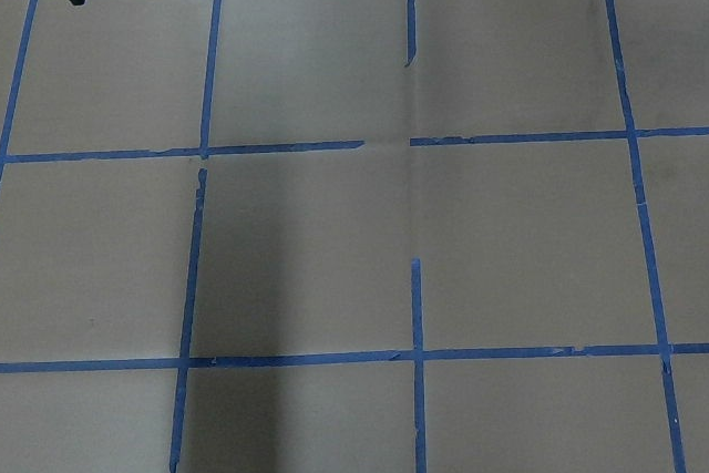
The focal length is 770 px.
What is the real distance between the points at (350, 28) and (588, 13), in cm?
29.1
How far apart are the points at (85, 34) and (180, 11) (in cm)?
12.1
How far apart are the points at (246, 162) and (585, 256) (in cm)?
39.0
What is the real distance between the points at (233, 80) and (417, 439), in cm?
46.3
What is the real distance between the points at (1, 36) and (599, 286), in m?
0.787
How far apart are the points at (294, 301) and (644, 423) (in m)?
0.368
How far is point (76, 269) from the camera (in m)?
0.838
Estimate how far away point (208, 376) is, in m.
0.789
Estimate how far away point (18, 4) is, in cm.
99.5
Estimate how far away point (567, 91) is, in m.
0.902
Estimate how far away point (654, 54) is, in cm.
91.3
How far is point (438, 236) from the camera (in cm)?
83.4
